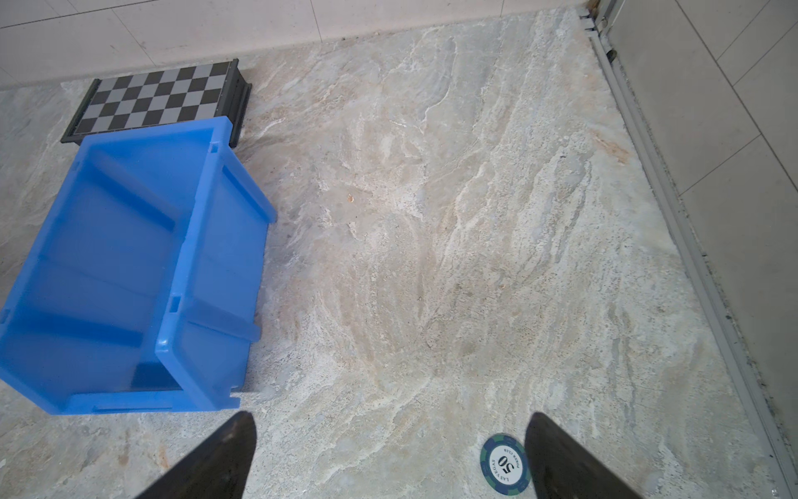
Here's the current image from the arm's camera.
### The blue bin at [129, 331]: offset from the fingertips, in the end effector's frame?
left: 10.9 in; down: 4.4 in; forward: 7.0 in

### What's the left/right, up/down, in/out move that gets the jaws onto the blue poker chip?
right: 3.9 in; down: 6.1 in; forward: 3.1 in

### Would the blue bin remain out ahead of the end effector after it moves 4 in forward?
yes

